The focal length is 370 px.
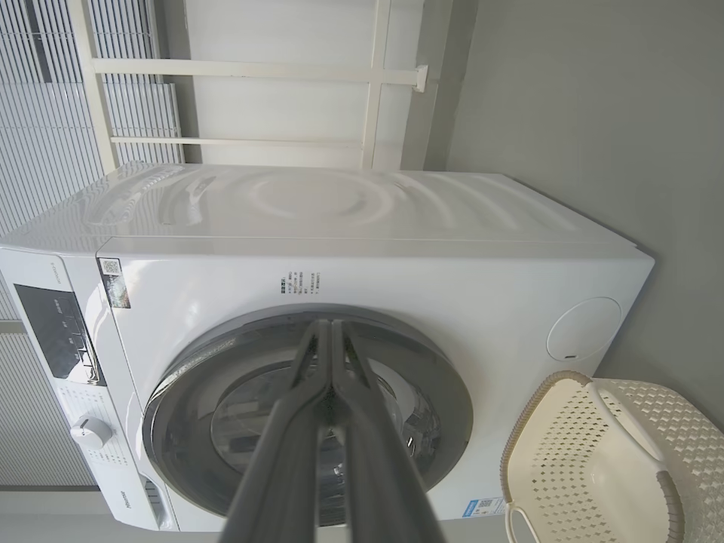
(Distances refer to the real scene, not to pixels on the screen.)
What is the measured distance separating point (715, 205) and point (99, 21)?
5.200ft

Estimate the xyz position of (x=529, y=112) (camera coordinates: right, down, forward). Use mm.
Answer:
(346, -333, 842)

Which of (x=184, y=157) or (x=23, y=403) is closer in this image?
(x=184, y=157)

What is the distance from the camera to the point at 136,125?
124.5cm

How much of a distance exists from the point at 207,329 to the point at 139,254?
4.80 inches

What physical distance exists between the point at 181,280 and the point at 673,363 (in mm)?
632

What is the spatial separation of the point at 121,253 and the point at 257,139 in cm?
100.9

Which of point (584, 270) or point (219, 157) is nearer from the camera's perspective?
point (584, 270)

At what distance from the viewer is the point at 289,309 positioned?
0.443 m

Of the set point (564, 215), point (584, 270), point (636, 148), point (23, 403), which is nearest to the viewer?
point (584, 270)

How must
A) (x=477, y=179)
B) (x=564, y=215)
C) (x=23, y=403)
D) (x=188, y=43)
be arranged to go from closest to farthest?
(x=564, y=215)
(x=477, y=179)
(x=188, y=43)
(x=23, y=403)

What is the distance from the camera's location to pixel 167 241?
424mm

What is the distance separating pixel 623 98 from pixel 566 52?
7.42 inches

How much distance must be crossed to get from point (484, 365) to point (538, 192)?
1.399ft

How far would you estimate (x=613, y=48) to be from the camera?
0.628 meters

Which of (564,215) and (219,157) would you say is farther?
(219,157)

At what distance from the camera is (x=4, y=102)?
116.2 cm

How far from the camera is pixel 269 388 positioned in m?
0.511

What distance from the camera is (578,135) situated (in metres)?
0.700

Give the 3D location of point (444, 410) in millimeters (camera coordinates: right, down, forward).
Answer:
(114, 196, 523)

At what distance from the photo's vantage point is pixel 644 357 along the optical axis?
547mm

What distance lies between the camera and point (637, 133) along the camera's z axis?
1.902ft

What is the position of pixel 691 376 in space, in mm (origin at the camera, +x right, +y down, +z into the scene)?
(407, 131, 482)
